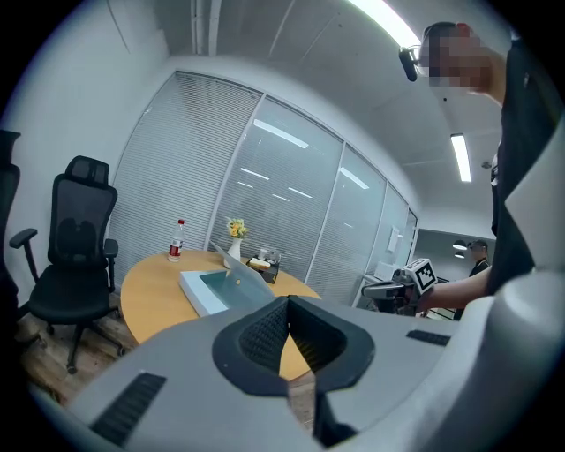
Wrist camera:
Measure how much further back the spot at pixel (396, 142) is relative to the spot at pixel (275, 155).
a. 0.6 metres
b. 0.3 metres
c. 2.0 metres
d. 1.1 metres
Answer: a.
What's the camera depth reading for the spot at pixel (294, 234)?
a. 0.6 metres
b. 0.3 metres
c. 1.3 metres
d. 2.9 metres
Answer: c.
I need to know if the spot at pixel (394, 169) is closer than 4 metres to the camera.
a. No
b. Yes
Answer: b.
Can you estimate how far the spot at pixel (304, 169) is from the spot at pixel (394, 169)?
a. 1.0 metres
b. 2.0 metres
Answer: b.
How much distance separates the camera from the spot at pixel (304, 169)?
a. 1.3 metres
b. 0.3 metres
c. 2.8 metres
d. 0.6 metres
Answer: a.
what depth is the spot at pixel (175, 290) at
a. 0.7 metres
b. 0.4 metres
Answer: b.
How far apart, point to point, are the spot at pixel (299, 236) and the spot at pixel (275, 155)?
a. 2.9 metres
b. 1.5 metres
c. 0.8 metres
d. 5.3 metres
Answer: c.
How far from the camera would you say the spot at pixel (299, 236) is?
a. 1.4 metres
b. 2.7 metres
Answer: a.
